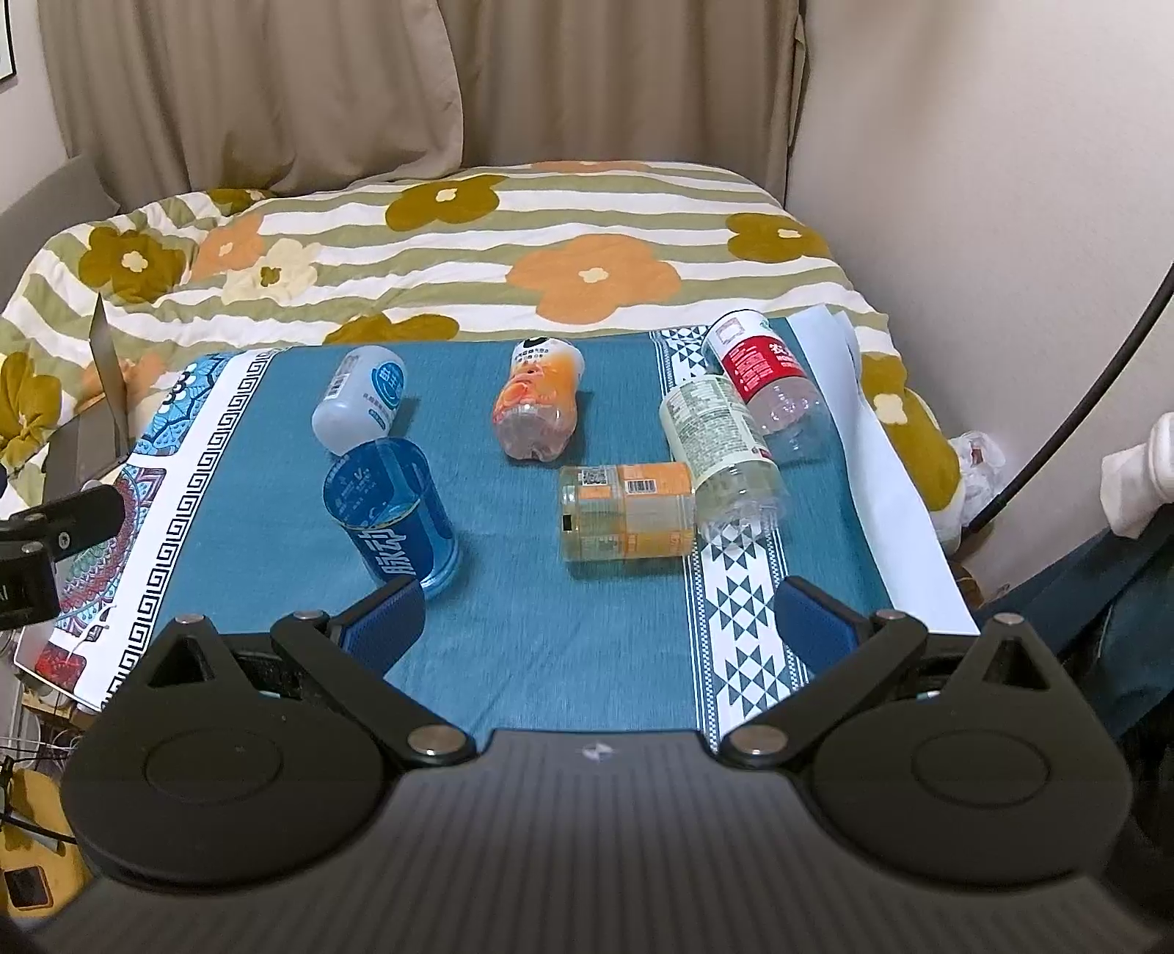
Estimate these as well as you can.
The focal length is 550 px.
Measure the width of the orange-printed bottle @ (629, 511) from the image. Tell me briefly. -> Maybe 7.5 centimetres.
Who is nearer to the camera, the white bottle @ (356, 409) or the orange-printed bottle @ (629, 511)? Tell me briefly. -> The orange-printed bottle, I think.
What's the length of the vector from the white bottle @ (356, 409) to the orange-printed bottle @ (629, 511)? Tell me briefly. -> They're about 20.6 centimetres apart.
